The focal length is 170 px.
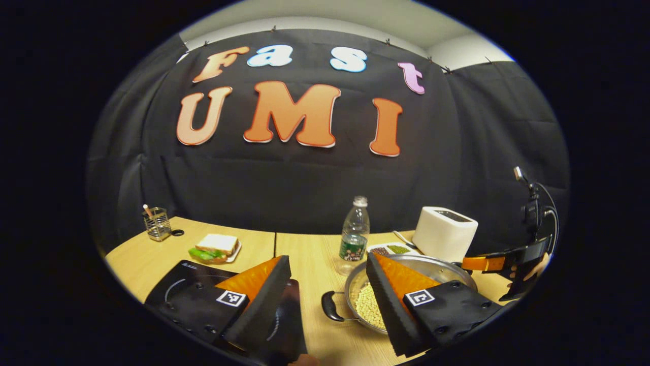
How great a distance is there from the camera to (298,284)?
0.830 feet

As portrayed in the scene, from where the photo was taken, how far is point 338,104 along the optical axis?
1.941ft

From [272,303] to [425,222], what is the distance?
495 millimetres

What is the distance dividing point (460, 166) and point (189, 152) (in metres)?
1.40

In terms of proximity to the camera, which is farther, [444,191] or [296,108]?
[444,191]

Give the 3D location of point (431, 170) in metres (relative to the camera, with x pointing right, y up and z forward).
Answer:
(0.529, 0.078, 0.679)

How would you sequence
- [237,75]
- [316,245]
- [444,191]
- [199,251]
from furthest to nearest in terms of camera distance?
[444,191]
[237,75]
[316,245]
[199,251]

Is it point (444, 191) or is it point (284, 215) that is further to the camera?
point (444, 191)

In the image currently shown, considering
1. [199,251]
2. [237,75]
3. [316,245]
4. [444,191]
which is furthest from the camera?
[444,191]

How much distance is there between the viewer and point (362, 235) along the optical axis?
0.938 feet

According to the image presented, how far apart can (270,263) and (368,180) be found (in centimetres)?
57.6

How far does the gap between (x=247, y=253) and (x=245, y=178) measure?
331 millimetres

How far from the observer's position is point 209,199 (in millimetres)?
556

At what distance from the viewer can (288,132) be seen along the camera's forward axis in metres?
0.57

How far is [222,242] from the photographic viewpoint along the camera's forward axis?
342mm

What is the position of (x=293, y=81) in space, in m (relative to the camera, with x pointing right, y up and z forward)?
(-0.135, 0.502, 0.554)

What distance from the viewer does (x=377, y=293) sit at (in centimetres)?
9.0

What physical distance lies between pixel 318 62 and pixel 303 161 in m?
0.56

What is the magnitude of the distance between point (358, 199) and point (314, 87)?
56.2 cm

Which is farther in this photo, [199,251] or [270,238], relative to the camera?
[270,238]

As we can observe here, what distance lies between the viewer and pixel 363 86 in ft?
1.97

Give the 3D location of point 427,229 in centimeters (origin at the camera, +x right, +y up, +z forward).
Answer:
(31.0, -15.4, 40.3)

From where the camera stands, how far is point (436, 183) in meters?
0.69
